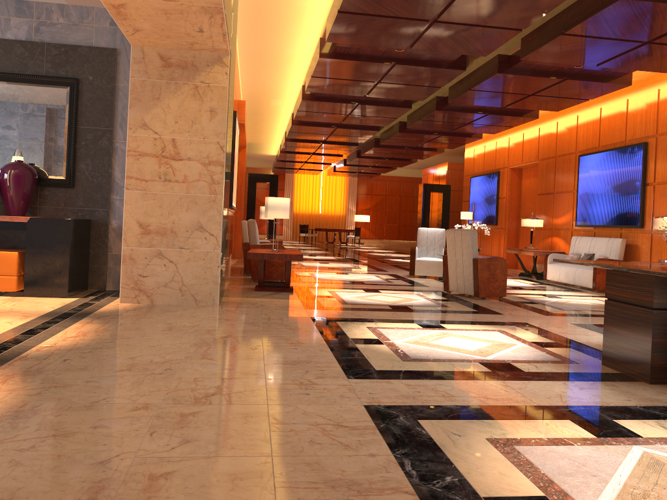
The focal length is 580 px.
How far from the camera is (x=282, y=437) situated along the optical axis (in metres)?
2.53

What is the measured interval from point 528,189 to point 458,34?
861cm

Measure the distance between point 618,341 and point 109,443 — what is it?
340 centimetres

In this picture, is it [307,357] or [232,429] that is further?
[307,357]

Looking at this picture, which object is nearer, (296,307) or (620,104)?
(296,307)

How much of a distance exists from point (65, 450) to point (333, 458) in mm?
1058

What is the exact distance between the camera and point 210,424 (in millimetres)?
2645

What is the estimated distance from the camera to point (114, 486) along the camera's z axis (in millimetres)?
1995

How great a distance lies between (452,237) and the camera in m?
8.23

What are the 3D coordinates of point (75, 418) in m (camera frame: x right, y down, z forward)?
(-1.18, 0.87, 2.64)

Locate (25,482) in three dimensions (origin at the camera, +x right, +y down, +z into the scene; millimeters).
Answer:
(-1063, 882, 1989)

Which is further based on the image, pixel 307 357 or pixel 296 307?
pixel 296 307

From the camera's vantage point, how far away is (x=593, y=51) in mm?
7297

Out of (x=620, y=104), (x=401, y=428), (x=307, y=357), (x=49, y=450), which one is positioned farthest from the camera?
(x=620, y=104)

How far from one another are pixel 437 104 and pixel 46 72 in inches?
278

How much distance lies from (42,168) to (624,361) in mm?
6475

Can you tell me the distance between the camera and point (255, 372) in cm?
358

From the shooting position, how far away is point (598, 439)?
2.68 metres

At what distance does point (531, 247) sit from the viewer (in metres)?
12.3

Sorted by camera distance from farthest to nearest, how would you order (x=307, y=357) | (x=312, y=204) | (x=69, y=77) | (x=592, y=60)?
(x=312, y=204), (x=592, y=60), (x=69, y=77), (x=307, y=357)

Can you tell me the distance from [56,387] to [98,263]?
14.0 ft

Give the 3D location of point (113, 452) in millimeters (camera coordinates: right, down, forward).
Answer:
(-869, 890, 2274)

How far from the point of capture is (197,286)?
20.4ft
